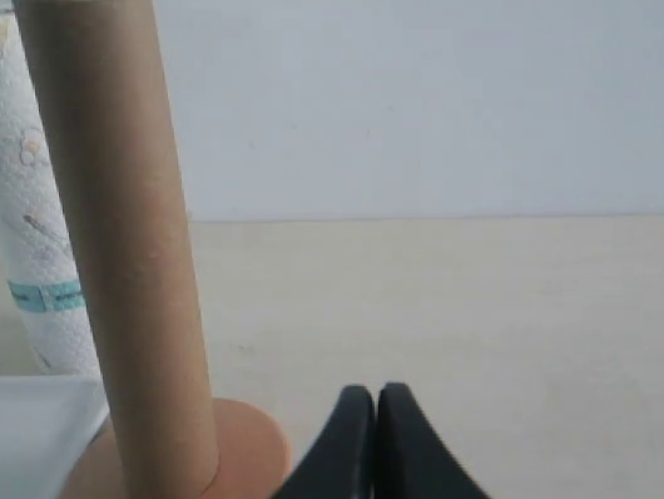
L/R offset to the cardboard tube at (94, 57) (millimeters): 102 to the left
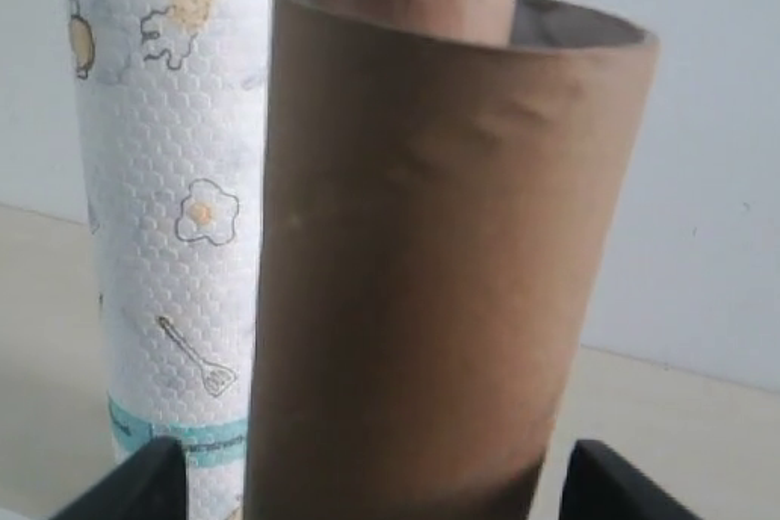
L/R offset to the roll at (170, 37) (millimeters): 63 to the left
